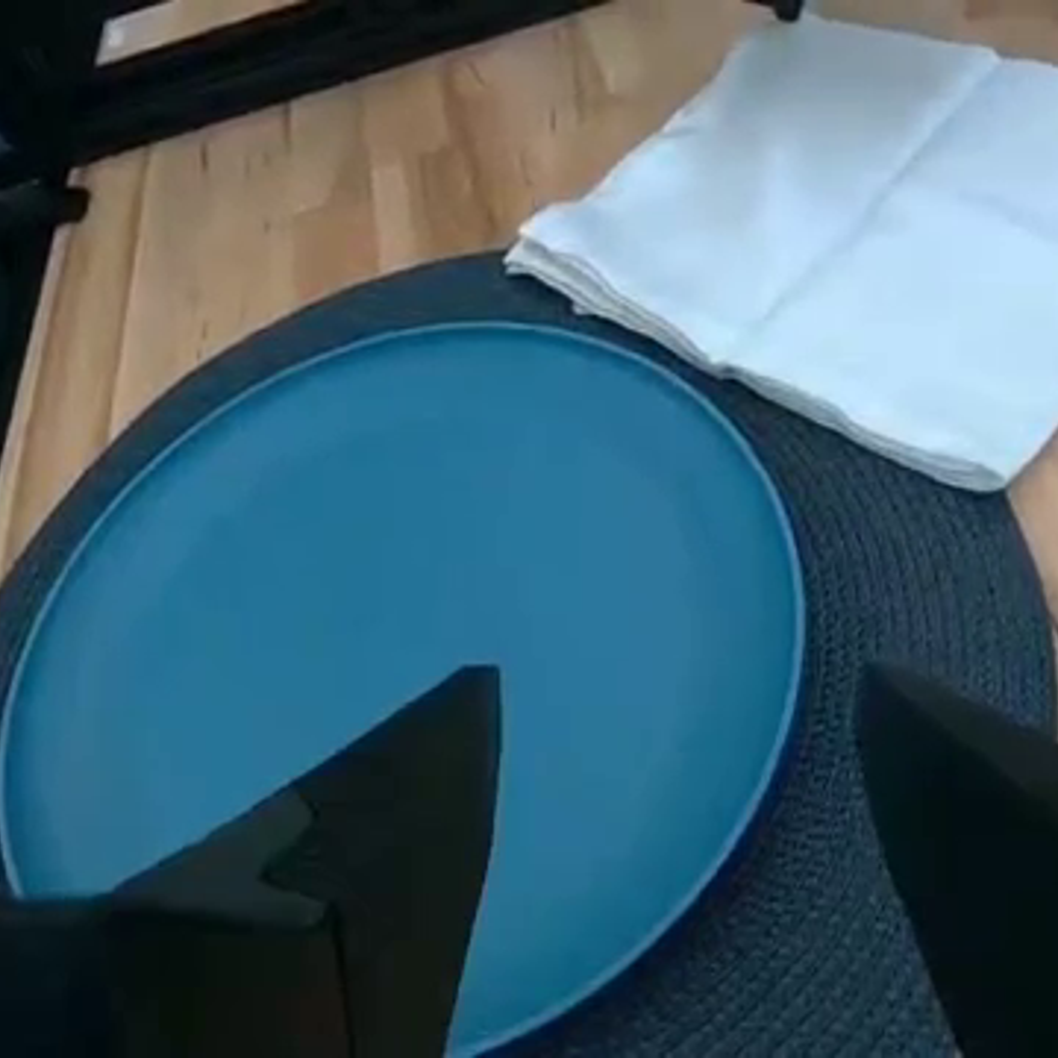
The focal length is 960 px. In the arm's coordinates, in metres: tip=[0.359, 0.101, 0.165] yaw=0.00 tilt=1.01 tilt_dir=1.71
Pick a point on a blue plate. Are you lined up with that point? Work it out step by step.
Blue plate: at (474, 498)
Spot straight below the gripper: (779, 990)
Offset right in the picture: about -0.091 m
Offset up in the picture: about 0.170 m
Picture right, in the arm's axes = (cos(yaw), sin(yaw)) = (cos(0.00), sin(0.00)) = (1.000, 0.000)
Picture up, in the arm's axes = (-sin(yaw), cos(yaw)) = (0.000, 1.000)
Move = offset right * picture right + offset up * picture up = -0.091 * (1.000, 0.000) + 0.170 * (0.000, 1.000) = (-0.091, 0.170) m
Goal = tip + move = (0.359, 0.101) + (-0.091, 0.170) = (0.268, 0.271) m
Length of the move = sqrt((-0.091)^2 + 0.170^2) = 0.193 m
Lined up (within 0.02 m)? 0.193 >= 0.02, so no
